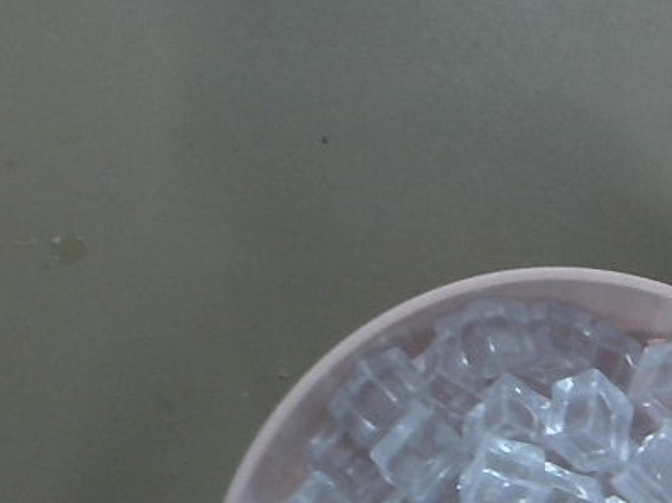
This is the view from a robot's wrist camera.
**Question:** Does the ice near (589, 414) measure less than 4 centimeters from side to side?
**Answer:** Yes

